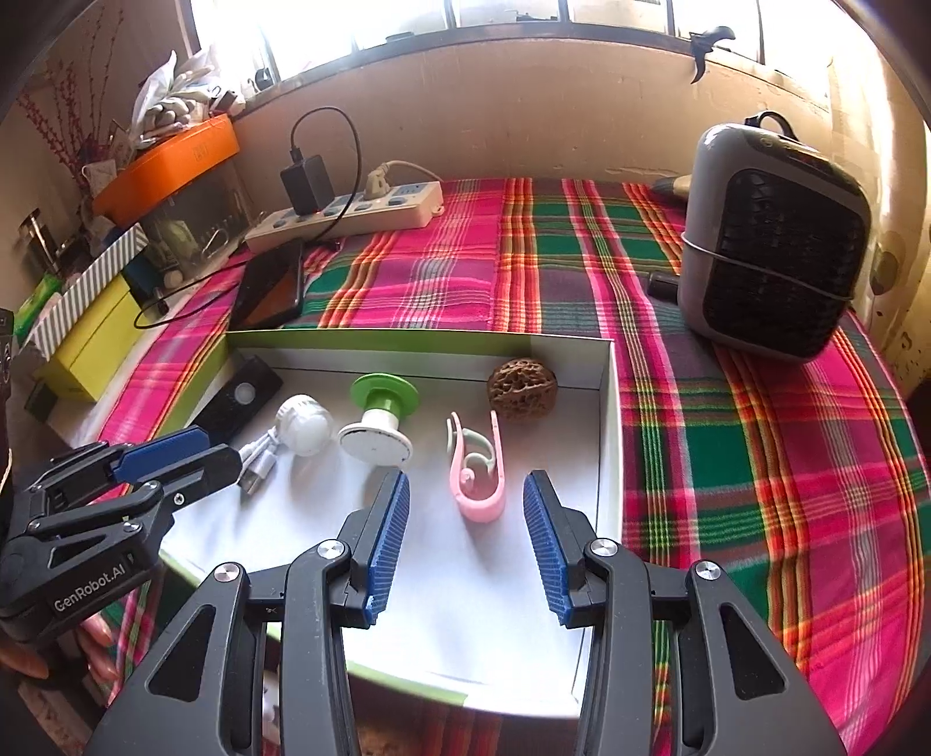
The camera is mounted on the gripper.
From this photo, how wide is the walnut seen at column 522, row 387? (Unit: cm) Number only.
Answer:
3.1
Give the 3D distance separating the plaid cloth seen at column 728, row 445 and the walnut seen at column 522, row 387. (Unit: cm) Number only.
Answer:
11.3
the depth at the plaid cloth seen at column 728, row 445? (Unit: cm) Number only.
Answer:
14.2
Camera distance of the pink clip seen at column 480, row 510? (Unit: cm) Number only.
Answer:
13.0
